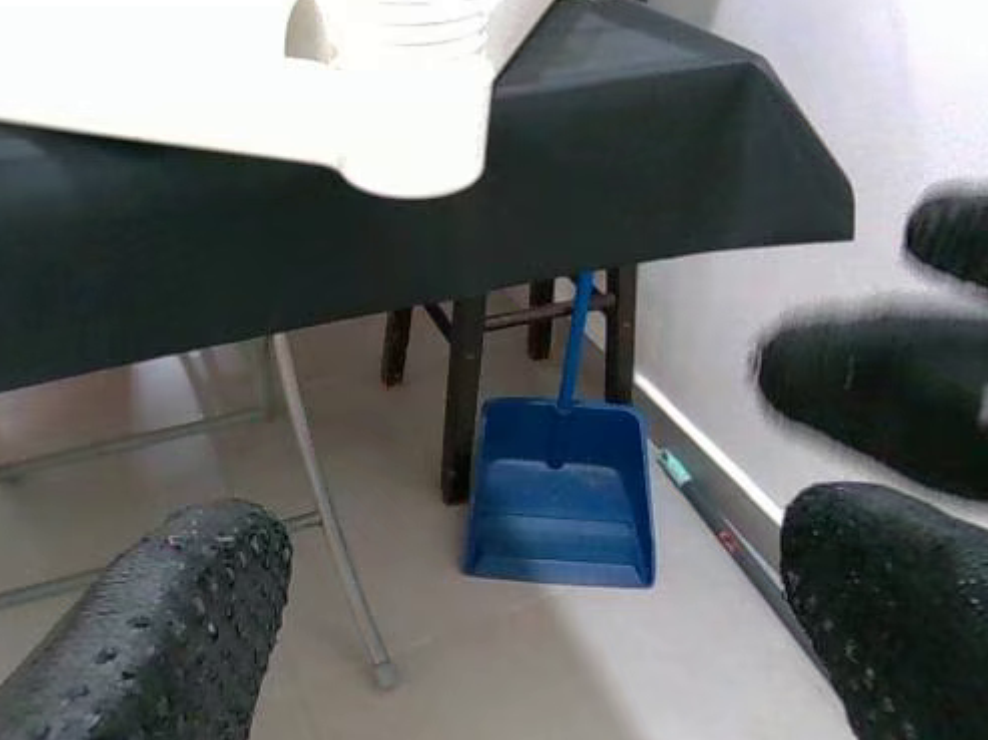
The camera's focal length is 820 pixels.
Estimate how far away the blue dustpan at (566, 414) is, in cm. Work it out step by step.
Physical size ≈ 34.6 cm
Endpoints: (558, 583), (571, 319)
Size in pixels = √((571 − 558)² + (583 − 319)²) = 264 px
Depth = focal length × physical size ÷ size in pixels = 820 × 34.6 ÷ 264 = 107.5 cm
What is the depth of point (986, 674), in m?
0.067
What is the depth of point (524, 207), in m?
0.432
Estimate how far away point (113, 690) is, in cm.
6.2
